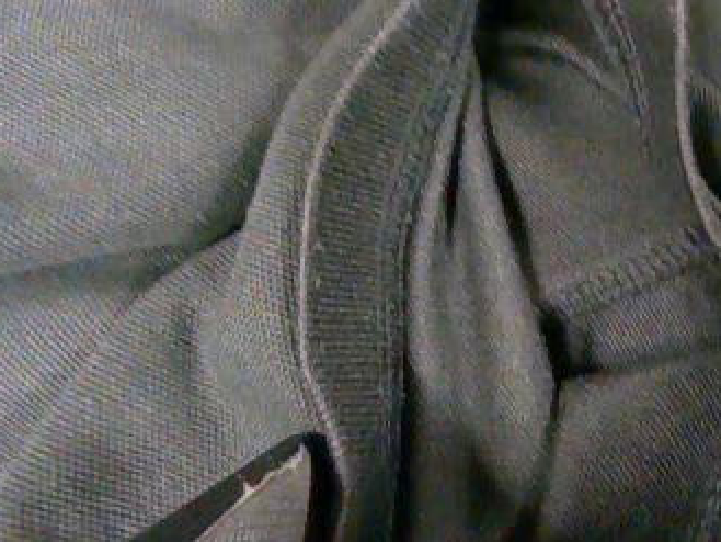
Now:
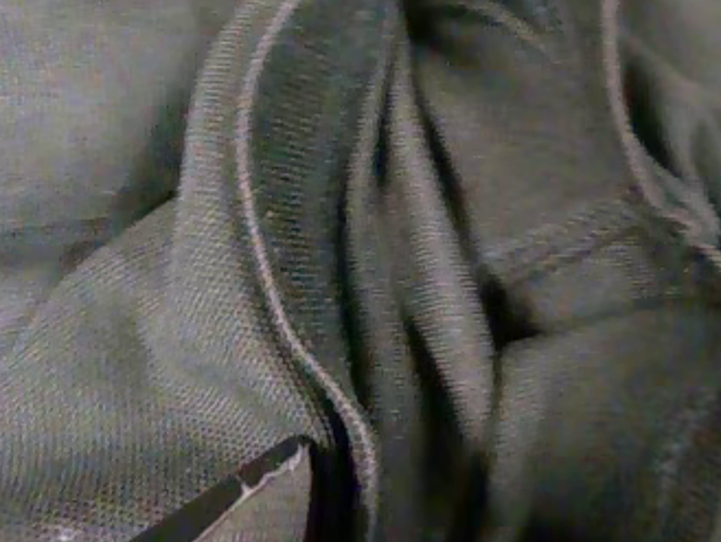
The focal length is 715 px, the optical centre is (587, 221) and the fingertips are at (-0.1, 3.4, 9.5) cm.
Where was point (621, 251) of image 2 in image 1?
[682, 286]
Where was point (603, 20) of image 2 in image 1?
[675, 65]
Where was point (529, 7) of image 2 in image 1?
[600, 47]
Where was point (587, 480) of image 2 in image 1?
[634, 516]
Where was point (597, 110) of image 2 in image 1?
[664, 150]
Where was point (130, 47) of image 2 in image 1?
[226, 82]
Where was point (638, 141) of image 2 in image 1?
[704, 181]
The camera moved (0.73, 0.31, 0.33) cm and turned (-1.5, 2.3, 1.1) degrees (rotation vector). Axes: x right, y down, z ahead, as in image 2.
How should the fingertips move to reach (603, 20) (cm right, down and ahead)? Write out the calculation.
Match in image 1: (675, 65)
Lens distortion: small
Corrected for the turn = (675, 65) rotated by (1.5, -2.3, -1.1) degrees = (643, 45)
Parallax in x = 643 − 603 = 40 px
Pixels from centre = 643 − 587 = 56 px
Depth = (focal length × move right − pixels from centre × move ahead) ÷ parallax = (715 × 0.73 − 56 × 0.33) ÷ 40 = (521.95 − 18.48) ÷ 40 = 503.47 ÷ 40 = 12.6 cm
Right of the camera = (x − centre x) × depth ÷ focal length = (603 − 587) × 12.6 ÷ 715 = 0.3 cm
Down from the camera = (y − centre y) × depth ÷ focal length = (20 − 221) × 12.6 ÷ 715 = -3.5 cm
Offset = (right, down, depth) − fingertips = (0.3, -3.5, 12.6) − (-0.1, 3.4, 9.5) = (0.4, -6.9, 3.1) cm
Between the fingers? no
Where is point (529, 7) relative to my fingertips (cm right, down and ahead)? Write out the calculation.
Match in image 1: (600, 47)
Lens distortion: small
Corrected for the turn = (600, 47) rotated by (1.5, -2.3, -1.1) degrees = (568, 27)
Parallax in x = 568 − 529 = 39 px
Pixels from centre = 568 − 587 = -19 px
Depth = (focal length × move right − pixels from centre × move ahead) ÷ parallax = (715 × 0.73 − (-19) × 0.33) ÷ 39 = (521.95 − (-6.27)) ÷ 39 = 528.22 ÷ 39 = 13.5 cm
Right of the camera = (x − centre x) × depth ÷ focal length = (529 − 587) × 13.5 ÷ 715 = -1.1 cm
Down from the camera = (y − centre y) × depth ÷ focal length = (7 − 221) × 13.5 ÷ 715 = -4.0 cm
Offset = (right, down, depth) − fingertips = (-1.1, -4.0, 13.5) − (-0.1, 3.4, 9.5) = (-1.0, -7.4, 4.0) cm
Between the fingers? no
